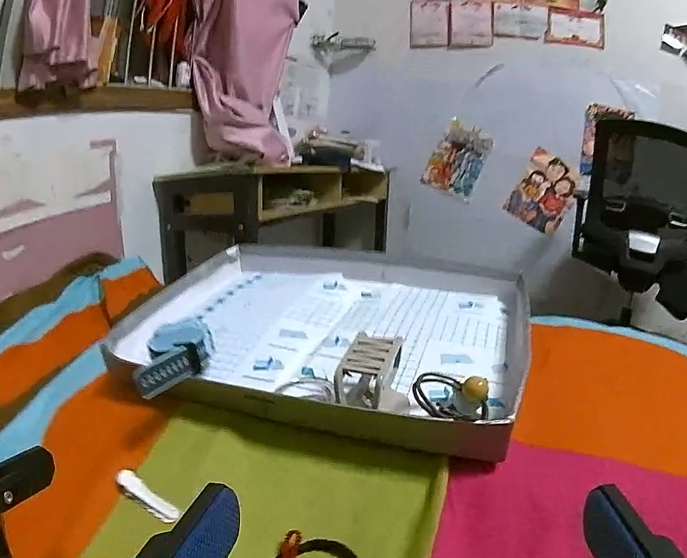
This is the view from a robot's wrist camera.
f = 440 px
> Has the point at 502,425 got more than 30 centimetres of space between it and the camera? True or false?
False.
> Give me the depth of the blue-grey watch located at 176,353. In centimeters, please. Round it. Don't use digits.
Twenty-eight centimetres.
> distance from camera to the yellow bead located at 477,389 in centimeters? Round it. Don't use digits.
Twenty-seven centimetres.
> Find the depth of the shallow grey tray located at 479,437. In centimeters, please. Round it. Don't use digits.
Twenty-three centimetres.
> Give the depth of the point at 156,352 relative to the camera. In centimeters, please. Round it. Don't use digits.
Thirty-one centimetres.
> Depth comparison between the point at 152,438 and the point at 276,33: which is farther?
The point at 276,33.
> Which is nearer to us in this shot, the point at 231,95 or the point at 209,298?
The point at 209,298.
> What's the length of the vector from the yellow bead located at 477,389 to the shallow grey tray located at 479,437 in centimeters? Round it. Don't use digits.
Four centimetres.
